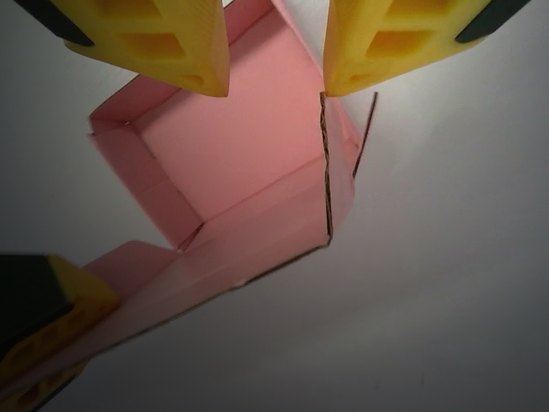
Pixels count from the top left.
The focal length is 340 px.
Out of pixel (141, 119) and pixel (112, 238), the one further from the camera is pixel (112, 238).
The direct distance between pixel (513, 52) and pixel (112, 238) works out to 33.1 cm.
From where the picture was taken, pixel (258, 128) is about 24.1 cm away.
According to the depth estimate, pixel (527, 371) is 26.5 cm from the camera.
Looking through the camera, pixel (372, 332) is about 28.2 cm away.
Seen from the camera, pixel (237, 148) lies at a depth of 25.0 cm.
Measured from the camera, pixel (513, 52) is 19.6 cm away.
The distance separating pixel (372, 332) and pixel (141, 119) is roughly 25.5 cm.
